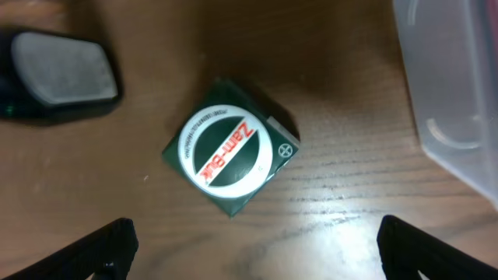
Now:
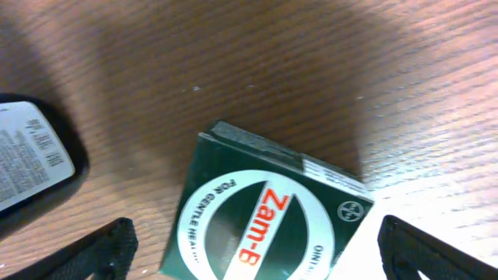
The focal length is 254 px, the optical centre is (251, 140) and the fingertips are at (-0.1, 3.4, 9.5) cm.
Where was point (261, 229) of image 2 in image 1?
[232, 145]
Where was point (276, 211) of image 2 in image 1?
[244, 137]
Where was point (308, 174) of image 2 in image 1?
[269, 121]
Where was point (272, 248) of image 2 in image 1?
[234, 159]
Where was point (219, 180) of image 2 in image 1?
[219, 106]
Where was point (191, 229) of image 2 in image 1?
[190, 133]
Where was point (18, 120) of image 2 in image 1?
[91, 55]
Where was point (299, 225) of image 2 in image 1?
[254, 149]
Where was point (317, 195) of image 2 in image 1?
[270, 135]
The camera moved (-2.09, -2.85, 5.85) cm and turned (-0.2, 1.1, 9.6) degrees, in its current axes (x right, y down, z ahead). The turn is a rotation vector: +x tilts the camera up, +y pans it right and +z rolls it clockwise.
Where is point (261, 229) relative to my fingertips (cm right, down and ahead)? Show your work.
In image 1: (232, 145)
Lens distortion: small
Without the rotation = (232, 145) rotated by (0.2, -1.1, -9.6) degrees = (228, 148)
Shift in y = 148 - 229 = -81 px
Pixels from centre = 148 - 140 = 8 px
Depth = (focal length × move down - pixels from centre × move ahead) / shift = (254 × (-2.85) - 8 × 5.85) / (-81) = (-723.9 - 46.8) / (-81) = -770.7 / (-81) = 9.5 cm
Right of the camera = (x - centre x) × depth / focal length = (261 - 251) × 9.5 / 254 = 0.4 cm
Down from the camera = (y - centre y) × depth / focal length = (229 - 140) × 9.5 / 254 = 3.3 cm
From the fingertips = (right, down, depth) - fingertips = (0.4, 3.3, 9.5) - (-0.1, 3.4, 9.5) = (0.5, -0.1, 0.0) cm
Between the fingers? yes
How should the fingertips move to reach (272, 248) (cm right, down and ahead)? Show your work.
In image 1: (234, 159)
Lens distortion: small
Without the rotation = (234, 159) rotated by (0.2, -1.1, -9.6) degrees = (232, 161)
Shift in y = 161 - 248 = -87 px
Pixels from centre = 161 - 140 = 21 px
Depth = (focal length × move down - pixels from centre × move ahead) / shift = (254 × (-2.85) - 21 × 5.85) / (-87) = (-723.9 - 122.85) / (-87) = -846.75 / (-87) = 9.7 cm
Right of the camera = (x - centre x) × depth / focal length = (272 - 251) × 9.7 / 254 = 0.8 cm
Down from the camera = (y - centre y) × depth / focal length = (248 - 140) × 9.7 / 254 = 4.1 cm
From the fingertips = (right, down, depth) - fingertips = (0.8, 4.1, 9.7) - (-0.1, 3.4, 9.5) = (0.9, 0.7, 0.2) cm
Between the fingers? yes
